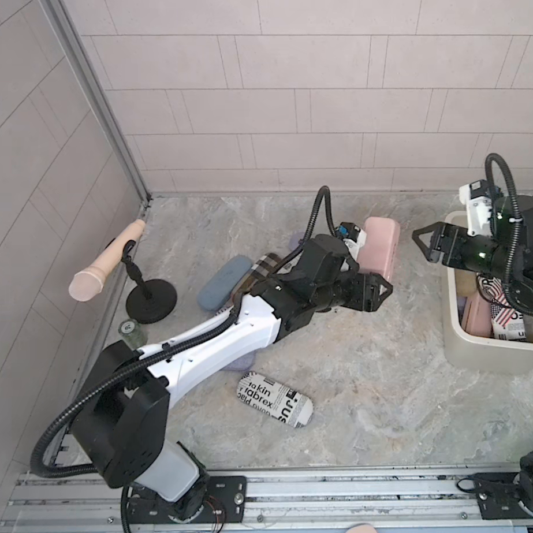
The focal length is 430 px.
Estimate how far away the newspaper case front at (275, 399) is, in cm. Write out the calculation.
Edge pixels: (239, 379), (311, 419)
True span ≈ 16.1 cm
Span in the image = sqrt((311 - 239)^2 + (419 - 379)^2) = 82 px
Depth = focal length * true span / span in the image = 430 * 16.1 / 82 = 84.4 cm
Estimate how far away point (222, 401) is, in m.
0.852
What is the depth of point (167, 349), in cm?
46.0
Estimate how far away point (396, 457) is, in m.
0.790
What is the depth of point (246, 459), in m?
0.785
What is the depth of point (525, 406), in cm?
84.7
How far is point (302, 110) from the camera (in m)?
1.062
